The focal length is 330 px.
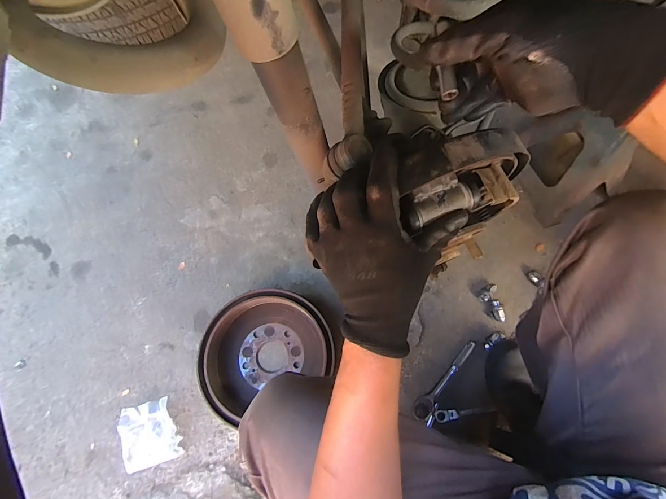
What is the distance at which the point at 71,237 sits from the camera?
803mm

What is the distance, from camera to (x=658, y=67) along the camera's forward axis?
198 mm

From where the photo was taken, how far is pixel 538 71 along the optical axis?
232 millimetres

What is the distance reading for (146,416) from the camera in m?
0.664

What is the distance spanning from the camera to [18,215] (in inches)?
32.27

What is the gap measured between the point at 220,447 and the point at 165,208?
22.19 inches

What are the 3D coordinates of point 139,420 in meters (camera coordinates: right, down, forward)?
(-0.395, 0.350, 0.664)

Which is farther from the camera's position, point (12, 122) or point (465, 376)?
point (12, 122)

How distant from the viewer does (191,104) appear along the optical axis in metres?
0.897

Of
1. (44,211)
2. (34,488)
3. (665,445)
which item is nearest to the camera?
(665,445)

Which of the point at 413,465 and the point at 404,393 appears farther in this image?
the point at 404,393

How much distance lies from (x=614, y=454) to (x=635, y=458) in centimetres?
1.6

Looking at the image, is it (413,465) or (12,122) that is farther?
(12,122)

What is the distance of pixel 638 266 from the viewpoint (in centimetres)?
31.5

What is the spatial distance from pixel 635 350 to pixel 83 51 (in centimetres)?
60.8

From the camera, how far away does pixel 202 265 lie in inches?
30.53

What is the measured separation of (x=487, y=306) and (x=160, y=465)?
0.769 meters

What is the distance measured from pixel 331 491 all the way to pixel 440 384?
1.469 feet

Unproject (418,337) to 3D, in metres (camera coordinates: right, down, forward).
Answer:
(0.189, 0.195, 0.717)

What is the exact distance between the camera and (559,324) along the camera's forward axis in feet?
1.208

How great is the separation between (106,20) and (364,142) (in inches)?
35.62

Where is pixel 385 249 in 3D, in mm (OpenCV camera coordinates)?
(44, 0, 272)

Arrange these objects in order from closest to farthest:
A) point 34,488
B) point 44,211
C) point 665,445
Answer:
1. point 665,445
2. point 34,488
3. point 44,211
